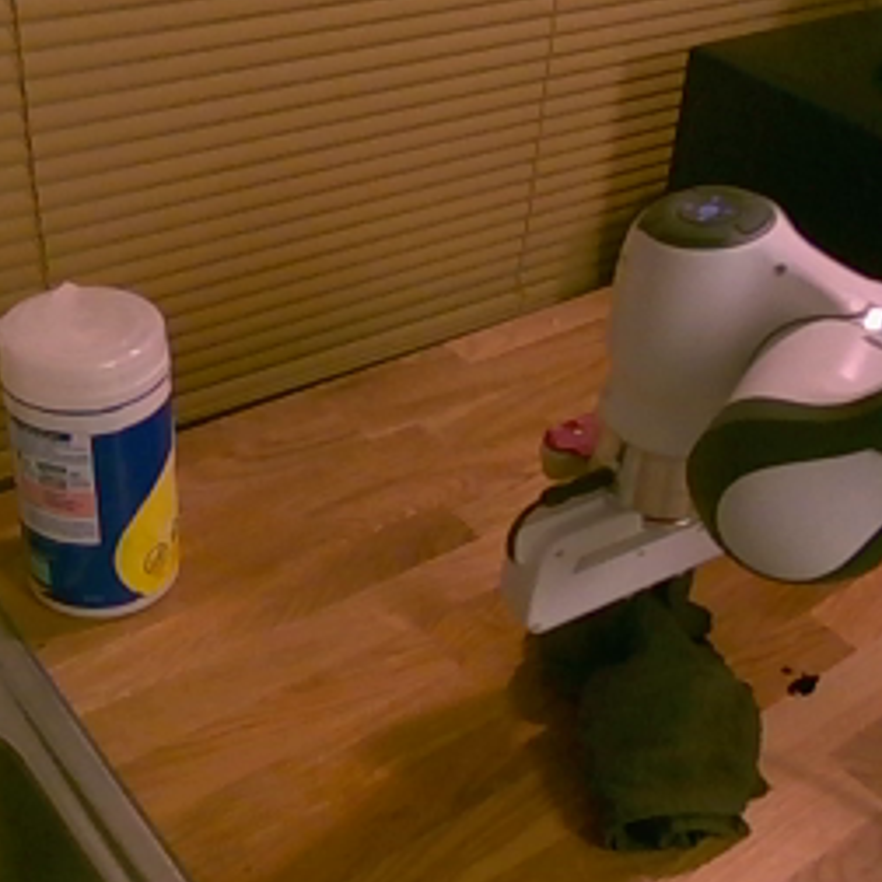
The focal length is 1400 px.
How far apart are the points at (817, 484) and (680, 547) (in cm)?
22.8
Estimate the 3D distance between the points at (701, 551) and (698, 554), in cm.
0.3
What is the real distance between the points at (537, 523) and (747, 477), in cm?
17.4
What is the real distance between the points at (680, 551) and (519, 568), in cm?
10.4
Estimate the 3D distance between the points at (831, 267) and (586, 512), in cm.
19.4
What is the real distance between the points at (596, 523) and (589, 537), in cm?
0.9
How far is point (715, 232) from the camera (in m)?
0.69
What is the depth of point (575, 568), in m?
0.80
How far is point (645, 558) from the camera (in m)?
0.83
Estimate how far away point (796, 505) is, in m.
0.63
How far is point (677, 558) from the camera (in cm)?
84.8
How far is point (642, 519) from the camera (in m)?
0.81
